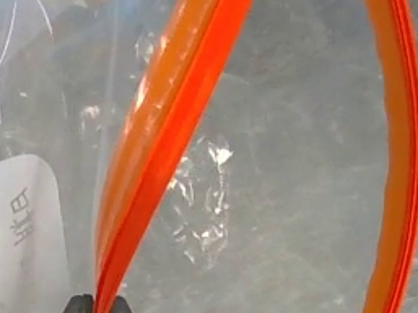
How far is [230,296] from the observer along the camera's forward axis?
318mm

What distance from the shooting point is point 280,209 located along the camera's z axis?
320mm

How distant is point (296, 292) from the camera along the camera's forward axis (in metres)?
0.323

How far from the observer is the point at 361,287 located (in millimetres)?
328

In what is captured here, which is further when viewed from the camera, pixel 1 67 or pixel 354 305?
pixel 354 305

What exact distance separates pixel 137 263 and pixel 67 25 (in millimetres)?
119

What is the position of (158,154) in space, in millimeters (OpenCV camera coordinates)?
(-10, 0, 129)

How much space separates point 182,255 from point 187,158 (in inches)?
1.90

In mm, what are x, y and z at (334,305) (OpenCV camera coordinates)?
(62, 76, 326)

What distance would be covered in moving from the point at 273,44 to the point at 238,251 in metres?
0.101

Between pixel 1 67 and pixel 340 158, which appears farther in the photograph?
pixel 340 158

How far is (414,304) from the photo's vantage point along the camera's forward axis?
33.3 cm

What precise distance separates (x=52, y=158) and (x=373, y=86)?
0.158 meters

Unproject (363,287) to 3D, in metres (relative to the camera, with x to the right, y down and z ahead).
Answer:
(0.076, 0.067, 0.328)

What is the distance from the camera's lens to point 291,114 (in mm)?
320

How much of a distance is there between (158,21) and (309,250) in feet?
0.437

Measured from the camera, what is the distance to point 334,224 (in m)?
0.325

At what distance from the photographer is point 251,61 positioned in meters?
0.316

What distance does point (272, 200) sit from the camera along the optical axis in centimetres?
32.0

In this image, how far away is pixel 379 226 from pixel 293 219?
0.142 feet

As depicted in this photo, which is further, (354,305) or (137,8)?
(354,305)
